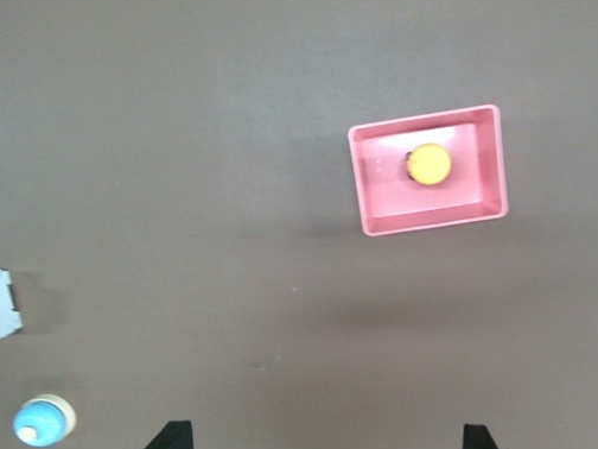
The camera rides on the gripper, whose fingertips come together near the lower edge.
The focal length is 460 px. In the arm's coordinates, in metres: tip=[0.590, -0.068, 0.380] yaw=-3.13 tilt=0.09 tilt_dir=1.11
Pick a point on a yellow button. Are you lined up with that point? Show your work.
Yellow button: pixel (428, 163)
Where the gripper would land: (363, 255)
Gap right in the picture ≈ 0.065 m
Gap up in the picture ≈ 0.102 m
Picture right, in the arm's axes = (cos(yaw), sin(yaw)) = (cos(-3.13), sin(-3.13)) = (-1.000, -0.012)
Picture up, in the arm's axes = (-sin(yaw), cos(yaw)) = (0.012, -1.000)
Move = gap right × picture right + gap up × picture up = 0.065 × (-1.000, -0.012) + 0.102 × (0.012, -1.000) = (-0.064, -0.103) m
Goal = tip + move = (0.590, -0.068) + (-0.064, -0.103) = (0.526, -0.171) m
Length of the move = √((-0.064)² + (-0.103)²) = 0.121 m
Lined up (within 0.02 m)? 0.121 ≥ 0.02, so no
